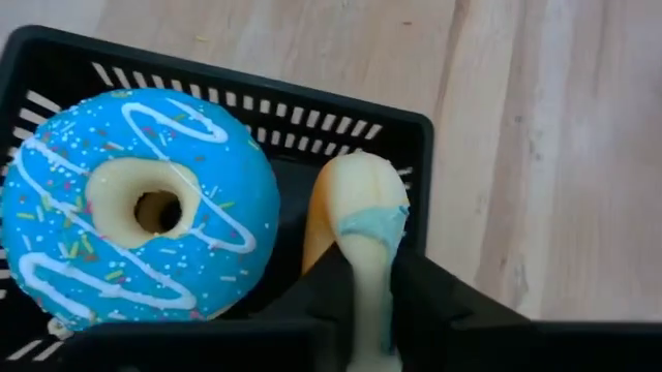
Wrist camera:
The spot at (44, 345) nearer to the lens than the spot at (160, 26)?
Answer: yes
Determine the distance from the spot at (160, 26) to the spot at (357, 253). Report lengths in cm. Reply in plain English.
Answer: Close to 17.1 cm.
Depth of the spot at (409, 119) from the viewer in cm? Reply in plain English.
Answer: That's 14.2 cm.
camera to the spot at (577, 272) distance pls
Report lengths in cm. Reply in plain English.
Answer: The depth is 22.3 cm.
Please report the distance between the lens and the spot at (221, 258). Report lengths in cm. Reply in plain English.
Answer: Looks like 11.4 cm.
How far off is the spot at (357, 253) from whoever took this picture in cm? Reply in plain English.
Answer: It's roughly 8.5 cm from the lens.
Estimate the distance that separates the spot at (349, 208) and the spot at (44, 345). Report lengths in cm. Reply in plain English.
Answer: The distance is about 12.3 cm.
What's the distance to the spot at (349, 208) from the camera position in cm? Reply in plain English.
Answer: 9.1 cm.
